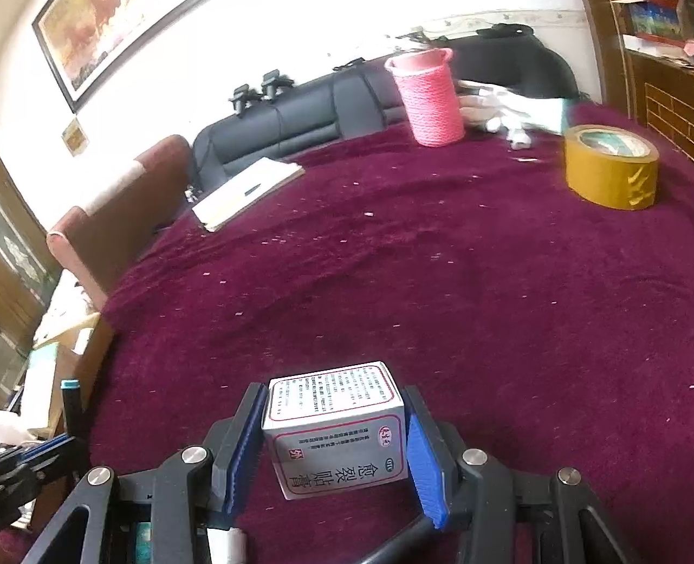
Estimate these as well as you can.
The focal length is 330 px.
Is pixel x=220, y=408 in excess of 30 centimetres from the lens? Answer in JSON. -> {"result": false}
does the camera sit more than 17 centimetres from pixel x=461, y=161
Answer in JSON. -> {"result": true}
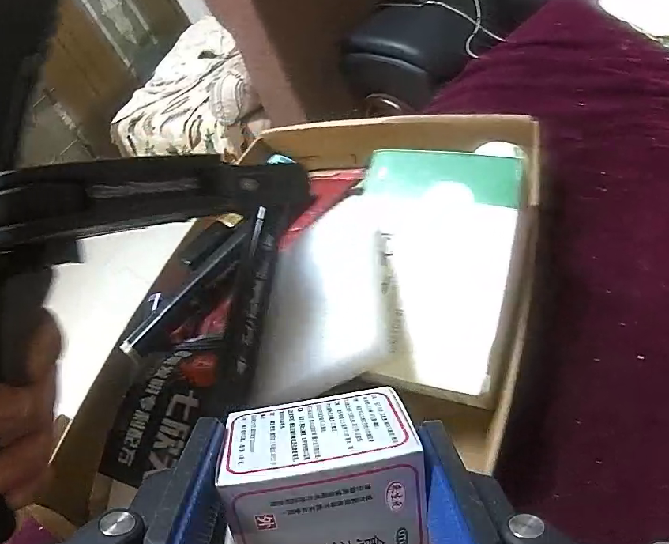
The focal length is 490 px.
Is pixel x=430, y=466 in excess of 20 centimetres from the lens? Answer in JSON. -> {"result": false}
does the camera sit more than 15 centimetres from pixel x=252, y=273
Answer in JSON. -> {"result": true}
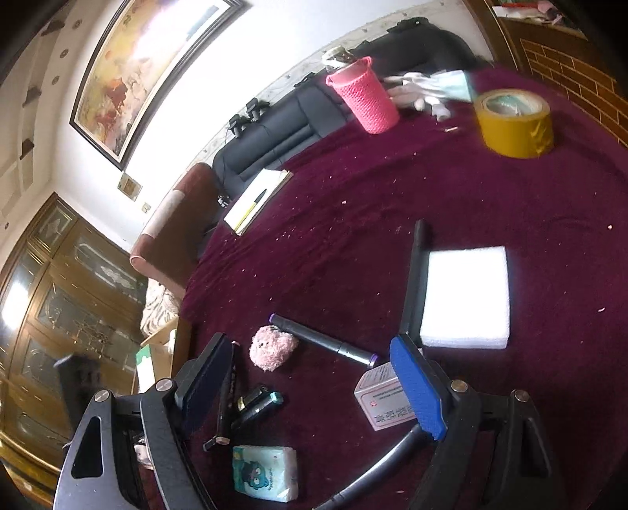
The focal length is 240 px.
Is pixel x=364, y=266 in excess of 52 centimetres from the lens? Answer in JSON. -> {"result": false}
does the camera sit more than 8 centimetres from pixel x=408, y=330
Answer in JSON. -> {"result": true}
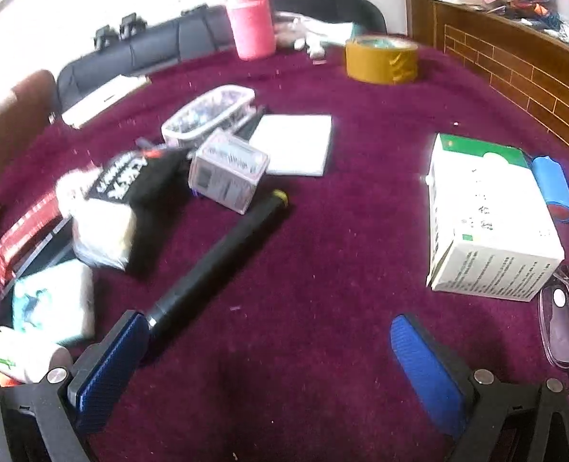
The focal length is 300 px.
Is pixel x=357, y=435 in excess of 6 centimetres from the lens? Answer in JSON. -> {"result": true}
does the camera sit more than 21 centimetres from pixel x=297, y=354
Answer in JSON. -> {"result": false}
